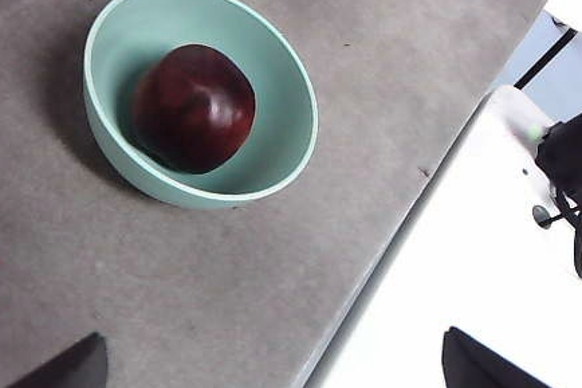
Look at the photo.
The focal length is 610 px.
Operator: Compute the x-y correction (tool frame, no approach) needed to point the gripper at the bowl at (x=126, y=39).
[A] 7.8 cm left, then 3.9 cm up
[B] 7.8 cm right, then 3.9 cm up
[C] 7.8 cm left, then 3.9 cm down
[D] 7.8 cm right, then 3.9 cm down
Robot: A
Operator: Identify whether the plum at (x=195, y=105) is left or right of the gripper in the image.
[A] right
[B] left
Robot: B
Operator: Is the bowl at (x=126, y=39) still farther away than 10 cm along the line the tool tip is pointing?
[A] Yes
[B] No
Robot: A
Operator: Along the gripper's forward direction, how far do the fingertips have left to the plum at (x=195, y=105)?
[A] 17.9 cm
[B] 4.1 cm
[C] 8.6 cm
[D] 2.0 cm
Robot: A
